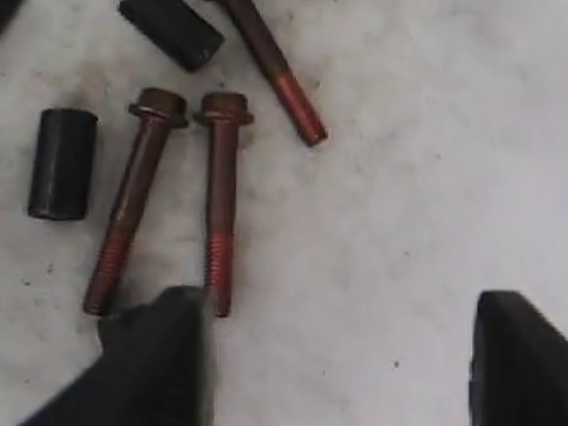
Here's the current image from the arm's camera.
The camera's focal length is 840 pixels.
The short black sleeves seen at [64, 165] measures 2 cm across.
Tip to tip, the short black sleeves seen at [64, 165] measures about 3 cm.
